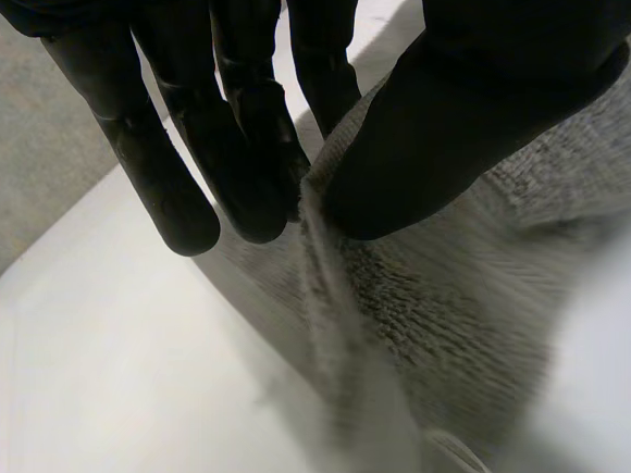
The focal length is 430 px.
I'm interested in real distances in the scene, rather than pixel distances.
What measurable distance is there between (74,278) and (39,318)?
5.4cm

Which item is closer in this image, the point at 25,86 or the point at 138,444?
the point at 138,444

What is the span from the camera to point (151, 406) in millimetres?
276

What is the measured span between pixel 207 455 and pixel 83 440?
12.4cm

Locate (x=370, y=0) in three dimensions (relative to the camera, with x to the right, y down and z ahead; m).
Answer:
(0.070, -0.301, 0.550)

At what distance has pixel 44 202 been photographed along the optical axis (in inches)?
25.16

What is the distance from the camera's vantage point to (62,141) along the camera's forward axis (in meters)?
0.626

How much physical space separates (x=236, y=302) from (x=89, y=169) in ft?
1.603

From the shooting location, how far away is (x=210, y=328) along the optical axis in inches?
11.67

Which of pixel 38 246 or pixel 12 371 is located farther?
pixel 38 246

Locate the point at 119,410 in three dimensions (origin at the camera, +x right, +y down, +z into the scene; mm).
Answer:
(-137, 122, 290)

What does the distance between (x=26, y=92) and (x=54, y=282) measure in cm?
28.1

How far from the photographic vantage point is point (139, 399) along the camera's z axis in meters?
0.287

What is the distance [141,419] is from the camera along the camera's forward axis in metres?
0.273

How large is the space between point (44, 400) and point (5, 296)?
0.294 meters

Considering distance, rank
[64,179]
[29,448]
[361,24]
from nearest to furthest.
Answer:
1. [29,448]
2. [361,24]
3. [64,179]

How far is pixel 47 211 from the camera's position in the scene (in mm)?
645

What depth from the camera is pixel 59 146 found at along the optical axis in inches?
24.63

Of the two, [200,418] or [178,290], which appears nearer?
[200,418]

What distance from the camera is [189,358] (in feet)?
0.946

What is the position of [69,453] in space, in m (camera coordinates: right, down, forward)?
(-0.172, 0.152, 0.287)

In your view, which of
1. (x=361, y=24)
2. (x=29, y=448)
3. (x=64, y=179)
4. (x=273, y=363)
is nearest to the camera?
(x=273, y=363)
